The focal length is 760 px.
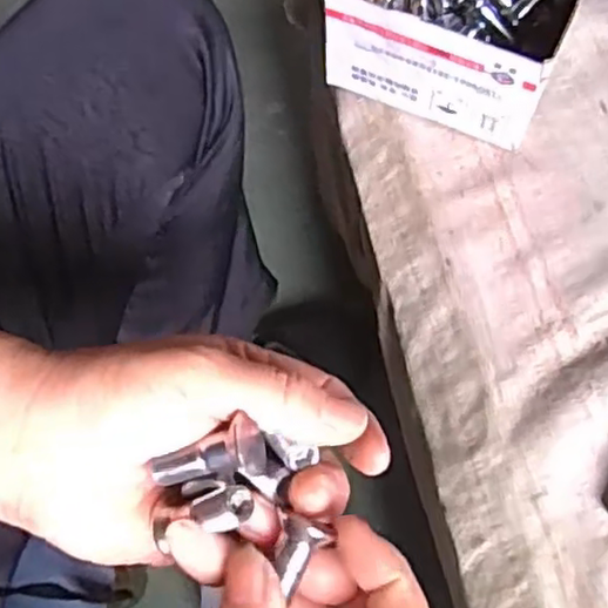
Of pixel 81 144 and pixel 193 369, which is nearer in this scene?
pixel 193 369

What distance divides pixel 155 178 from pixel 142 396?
198 millimetres

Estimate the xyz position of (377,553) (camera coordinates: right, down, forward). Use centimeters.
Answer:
(2.2, 7.2, 24.1)

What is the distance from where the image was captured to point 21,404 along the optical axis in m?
0.24

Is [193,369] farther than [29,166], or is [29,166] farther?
[29,166]

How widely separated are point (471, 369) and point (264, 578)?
0.19 meters

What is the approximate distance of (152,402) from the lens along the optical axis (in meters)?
0.24

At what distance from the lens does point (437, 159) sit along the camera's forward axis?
448 millimetres

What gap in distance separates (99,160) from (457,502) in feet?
0.81

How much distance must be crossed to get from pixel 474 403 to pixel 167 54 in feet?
0.79

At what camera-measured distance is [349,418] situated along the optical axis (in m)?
0.25

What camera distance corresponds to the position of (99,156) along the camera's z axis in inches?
15.40

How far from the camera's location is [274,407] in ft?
0.81

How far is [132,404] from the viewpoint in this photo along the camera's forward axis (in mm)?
242

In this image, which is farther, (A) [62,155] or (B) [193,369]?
(A) [62,155]

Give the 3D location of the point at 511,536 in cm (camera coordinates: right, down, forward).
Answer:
(9.5, 10.4, 36.8)

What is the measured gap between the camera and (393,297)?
1.426 feet

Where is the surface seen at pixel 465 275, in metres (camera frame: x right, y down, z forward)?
(0.088, -0.017, 0.415)

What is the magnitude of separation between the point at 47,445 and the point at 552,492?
23.5 centimetres

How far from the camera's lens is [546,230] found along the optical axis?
0.43 meters

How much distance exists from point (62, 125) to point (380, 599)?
0.28m
